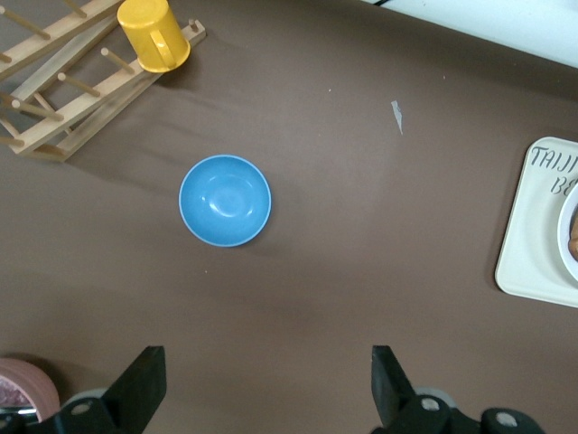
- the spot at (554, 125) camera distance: 56.7 centimetres
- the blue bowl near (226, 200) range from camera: 54.7 centimetres
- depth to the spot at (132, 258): 56.4 centimetres
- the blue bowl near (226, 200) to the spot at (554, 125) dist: 54.7 centimetres
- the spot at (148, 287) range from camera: 56.8 centimetres
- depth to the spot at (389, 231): 57.3 centimetres
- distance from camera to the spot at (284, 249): 57.0 centimetres
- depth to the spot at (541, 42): 54.1 centimetres
